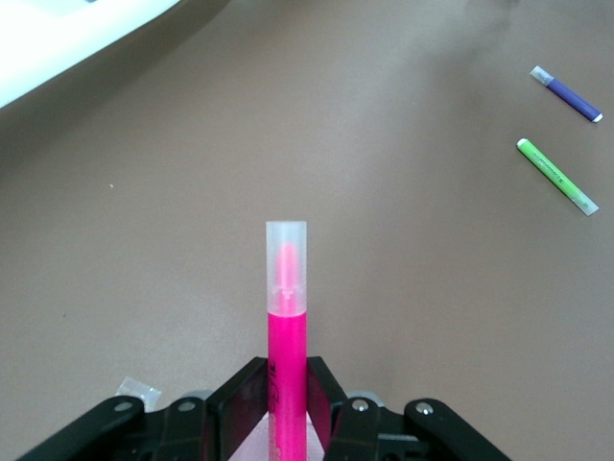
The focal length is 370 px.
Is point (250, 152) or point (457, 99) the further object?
point (457, 99)

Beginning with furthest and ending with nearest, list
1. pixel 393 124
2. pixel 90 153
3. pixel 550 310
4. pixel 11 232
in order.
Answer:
1. pixel 393 124
2. pixel 550 310
3. pixel 90 153
4. pixel 11 232

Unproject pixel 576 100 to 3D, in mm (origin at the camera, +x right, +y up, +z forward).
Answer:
(418, 211, 578)

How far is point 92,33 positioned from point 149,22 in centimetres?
7.1

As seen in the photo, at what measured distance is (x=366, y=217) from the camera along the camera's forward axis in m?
0.395

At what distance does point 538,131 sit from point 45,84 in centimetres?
63.1

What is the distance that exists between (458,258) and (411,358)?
4.98 inches

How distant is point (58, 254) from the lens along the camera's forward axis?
1.012 feet

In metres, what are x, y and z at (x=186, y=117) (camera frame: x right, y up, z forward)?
(-0.137, 0.129, 0.410)

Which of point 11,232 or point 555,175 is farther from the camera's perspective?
point 555,175

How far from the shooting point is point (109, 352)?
0.922 ft

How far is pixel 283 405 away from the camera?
13.8 centimetres

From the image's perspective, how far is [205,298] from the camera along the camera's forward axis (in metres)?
0.317

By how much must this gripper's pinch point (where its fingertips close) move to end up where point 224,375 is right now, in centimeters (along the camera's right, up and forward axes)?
(-5.6, -4.8, 12.6)

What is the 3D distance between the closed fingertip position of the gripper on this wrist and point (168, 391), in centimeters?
15.8

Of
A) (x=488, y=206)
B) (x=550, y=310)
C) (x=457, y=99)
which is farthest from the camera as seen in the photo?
(x=457, y=99)

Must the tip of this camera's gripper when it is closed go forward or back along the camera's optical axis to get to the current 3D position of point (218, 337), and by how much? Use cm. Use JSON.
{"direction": "forward", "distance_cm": 13.9}

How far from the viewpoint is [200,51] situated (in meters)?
0.467

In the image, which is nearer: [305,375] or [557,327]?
[305,375]

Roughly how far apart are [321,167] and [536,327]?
0.910ft

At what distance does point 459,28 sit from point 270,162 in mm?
469

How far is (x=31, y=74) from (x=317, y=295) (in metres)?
0.372

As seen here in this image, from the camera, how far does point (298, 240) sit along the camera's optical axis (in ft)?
0.458

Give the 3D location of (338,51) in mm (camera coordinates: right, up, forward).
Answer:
(40, 262, 529)

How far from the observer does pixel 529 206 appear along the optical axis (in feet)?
1.497

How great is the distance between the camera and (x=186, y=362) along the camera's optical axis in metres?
0.289

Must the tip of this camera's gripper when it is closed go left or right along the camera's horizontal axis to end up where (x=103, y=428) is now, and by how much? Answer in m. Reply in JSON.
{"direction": "left", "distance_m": 0.044}
